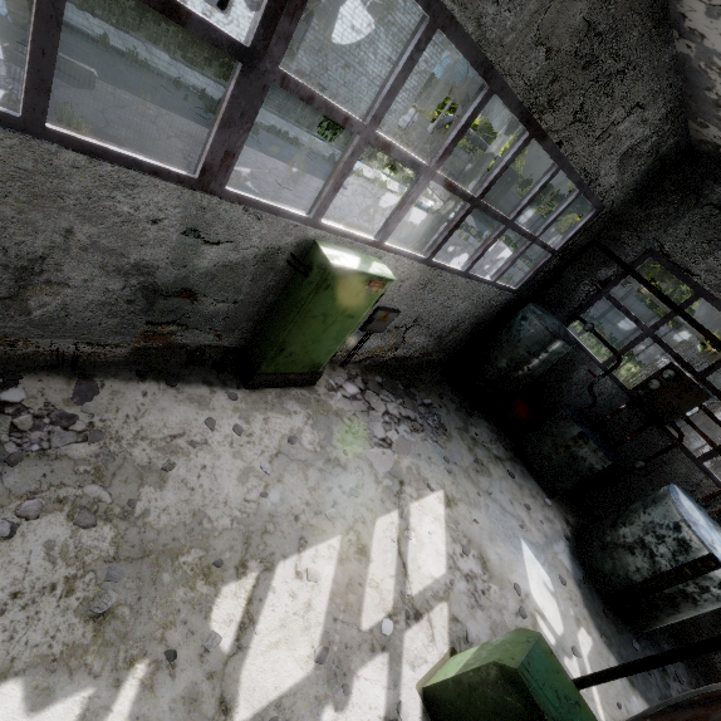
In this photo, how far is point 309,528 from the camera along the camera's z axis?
5.15 meters

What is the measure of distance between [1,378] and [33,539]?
1.81 meters

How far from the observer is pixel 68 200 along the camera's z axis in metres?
3.39

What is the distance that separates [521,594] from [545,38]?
7775mm

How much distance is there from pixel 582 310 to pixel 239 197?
8804 mm

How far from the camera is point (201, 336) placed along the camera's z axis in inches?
216

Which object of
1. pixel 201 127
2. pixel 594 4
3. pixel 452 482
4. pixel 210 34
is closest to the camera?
pixel 210 34

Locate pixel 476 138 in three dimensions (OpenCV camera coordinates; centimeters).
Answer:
(916, -1751, 3210)

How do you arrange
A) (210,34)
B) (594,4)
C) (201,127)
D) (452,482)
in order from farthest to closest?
(201,127) > (452,482) > (594,4) > (210,34)

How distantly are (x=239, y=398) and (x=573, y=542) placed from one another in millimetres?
7717

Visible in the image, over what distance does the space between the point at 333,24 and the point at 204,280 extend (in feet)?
92.3

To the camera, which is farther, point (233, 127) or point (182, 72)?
point (182, 72)

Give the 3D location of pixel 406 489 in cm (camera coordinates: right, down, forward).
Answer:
(76, 217, 675)

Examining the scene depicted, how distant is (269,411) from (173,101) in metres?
12.9

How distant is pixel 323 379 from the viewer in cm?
747

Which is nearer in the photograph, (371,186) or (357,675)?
(357,675)

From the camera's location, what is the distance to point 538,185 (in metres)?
6.94

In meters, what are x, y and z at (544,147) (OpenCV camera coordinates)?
(2.78, -3.22, 6.16)

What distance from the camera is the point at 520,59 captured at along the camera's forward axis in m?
4.65

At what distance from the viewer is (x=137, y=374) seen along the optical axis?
204 inches

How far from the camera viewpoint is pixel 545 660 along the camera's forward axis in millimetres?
4172

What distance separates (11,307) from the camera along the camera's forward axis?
3.84m

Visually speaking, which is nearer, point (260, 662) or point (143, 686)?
point (143, 686)
